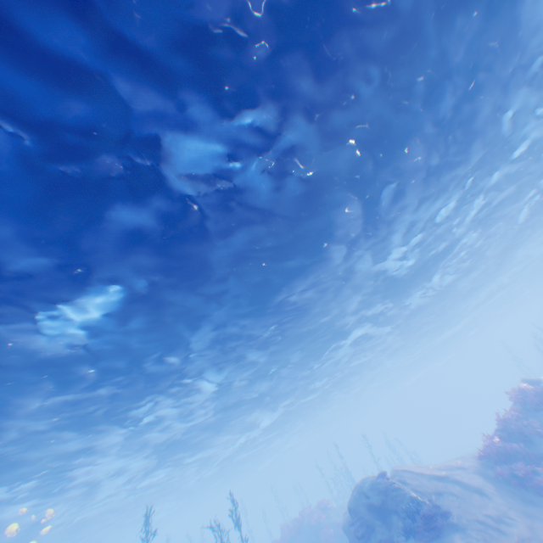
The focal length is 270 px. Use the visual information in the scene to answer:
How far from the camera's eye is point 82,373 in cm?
1104

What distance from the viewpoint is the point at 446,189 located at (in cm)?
1319

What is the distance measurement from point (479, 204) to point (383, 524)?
56.2 feet

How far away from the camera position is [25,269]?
7.11 meters

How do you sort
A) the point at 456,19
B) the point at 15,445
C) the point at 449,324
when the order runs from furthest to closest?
1. the point at 449,324
2. the point at 15,445
3. the point at 456,19

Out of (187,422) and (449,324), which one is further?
(449,324)

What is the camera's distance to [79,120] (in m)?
5.50

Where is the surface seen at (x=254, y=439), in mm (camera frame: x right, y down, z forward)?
(-2095, 21216, 34375)

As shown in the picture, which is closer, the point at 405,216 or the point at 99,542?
the point at 405,216

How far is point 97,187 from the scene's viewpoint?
650 centimetres

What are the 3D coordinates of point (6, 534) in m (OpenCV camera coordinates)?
(-19.58, 19.45, 20.05)

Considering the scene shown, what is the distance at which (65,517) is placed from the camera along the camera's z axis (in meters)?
23.2

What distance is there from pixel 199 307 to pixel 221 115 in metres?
7.31

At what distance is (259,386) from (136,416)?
8870 mm

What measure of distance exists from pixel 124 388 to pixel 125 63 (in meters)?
13.2

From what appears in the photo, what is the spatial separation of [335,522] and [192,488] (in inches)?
1066

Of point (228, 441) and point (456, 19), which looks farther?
point (228, 441)

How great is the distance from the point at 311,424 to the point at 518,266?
3732 centimetres

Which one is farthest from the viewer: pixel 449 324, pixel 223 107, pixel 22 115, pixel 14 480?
pixel 449 324

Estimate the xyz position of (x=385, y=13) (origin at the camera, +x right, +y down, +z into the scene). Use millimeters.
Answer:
(2762, -6232, 6570)

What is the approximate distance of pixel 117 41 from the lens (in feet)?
16.3

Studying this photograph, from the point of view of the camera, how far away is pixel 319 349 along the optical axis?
69.8 feet

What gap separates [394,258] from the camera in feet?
52.2
